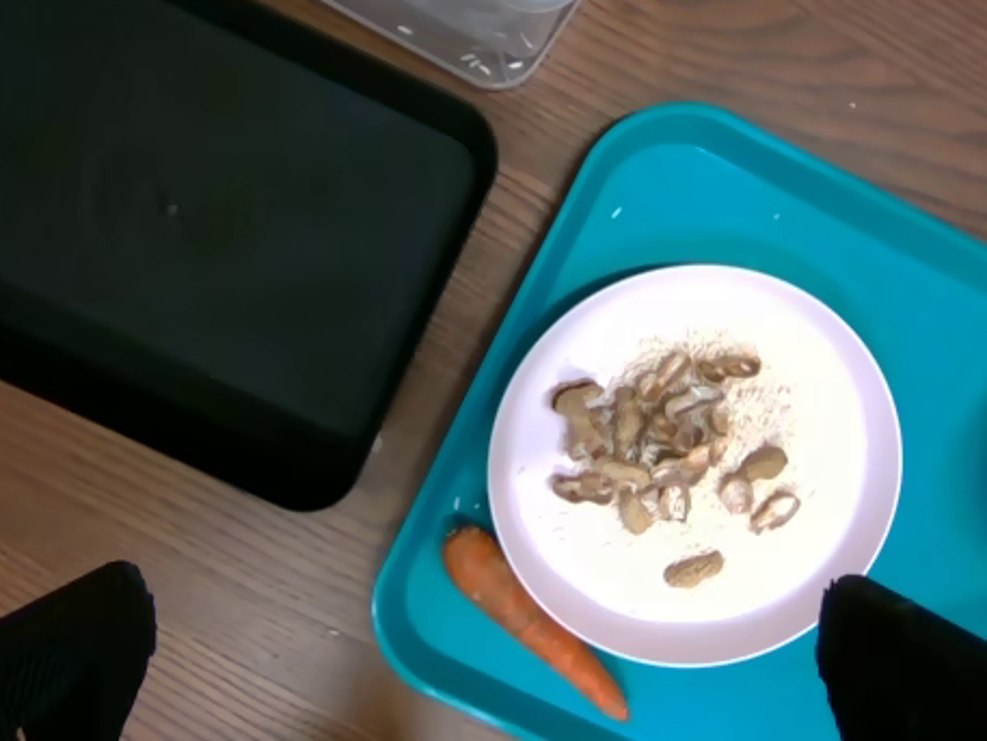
In camera terms, the target is the teal tray located at x=694, y=191: what left/right, up/down and forward/back move should the white plate located at x=666, y=301 make to get there?
A) 1 centimetre right; 5 centimetres up; 0 centimetres forward
B) 1 centimetre right; 5 centimetres down; 0 centimetres forward
Answer:
A)
In what sideways direction, relative to this photo, does the black tray located at x=137, y=197 have to be moved to line up with the gripper?
A) right
B) left
Answer:
A)
Should the carrot go down or up in the frame in order to reach the white plate located at x=666, y=301?
A) down
B) up
Answer:
B)
Imagine someone sliding the carrot over to the black tray located at x=137, y=197. Right or left, in the image?
A) right
B) left
Answer:
B)
